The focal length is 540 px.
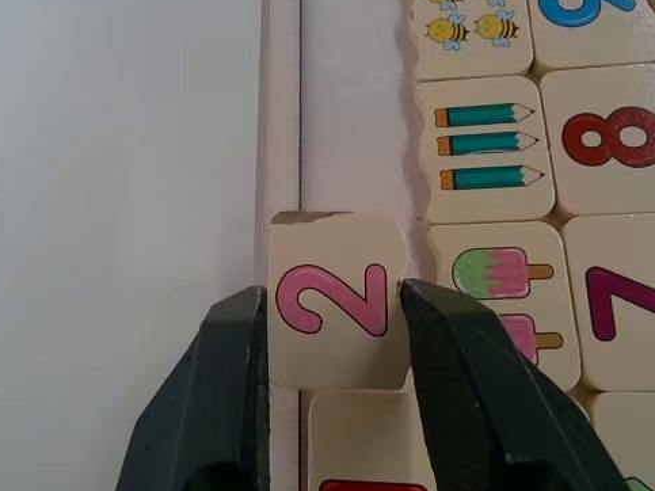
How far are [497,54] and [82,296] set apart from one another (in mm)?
114

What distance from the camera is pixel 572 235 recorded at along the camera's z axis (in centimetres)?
11.5

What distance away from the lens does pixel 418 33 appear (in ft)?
0.436

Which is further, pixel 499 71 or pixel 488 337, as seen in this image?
pixel 499 71

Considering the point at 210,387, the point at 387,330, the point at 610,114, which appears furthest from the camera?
the point at 610,114

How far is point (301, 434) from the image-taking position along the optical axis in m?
0.110

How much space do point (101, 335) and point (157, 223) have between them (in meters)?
0.030

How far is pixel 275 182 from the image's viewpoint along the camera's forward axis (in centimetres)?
12.7

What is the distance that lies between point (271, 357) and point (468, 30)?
9.2 centimetres

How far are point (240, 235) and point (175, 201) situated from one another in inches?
0.76

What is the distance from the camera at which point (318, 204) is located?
0.125 meters

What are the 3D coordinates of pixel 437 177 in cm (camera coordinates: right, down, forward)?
(2.4, -1.5, 12.1)

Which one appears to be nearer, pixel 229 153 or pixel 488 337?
pixel 488 337

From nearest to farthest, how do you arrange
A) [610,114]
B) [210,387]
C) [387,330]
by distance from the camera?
1. [210,387]
2. [387,330]
3. [610,114]

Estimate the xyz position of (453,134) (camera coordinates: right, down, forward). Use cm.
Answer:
(2.8, -2.5, 12.4)

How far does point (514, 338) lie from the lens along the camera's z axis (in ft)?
0.359

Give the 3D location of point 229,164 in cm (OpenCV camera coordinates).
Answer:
(-2.4, -2.0, 13.1)

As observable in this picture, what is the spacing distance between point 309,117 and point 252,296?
5.6 centimetres

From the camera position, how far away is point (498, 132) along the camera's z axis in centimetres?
12.3

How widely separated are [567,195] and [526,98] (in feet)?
0.081

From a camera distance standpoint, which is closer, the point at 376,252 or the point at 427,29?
the point at 376,252

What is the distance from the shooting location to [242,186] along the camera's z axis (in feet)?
0.421

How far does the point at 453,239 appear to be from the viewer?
4.60 inches
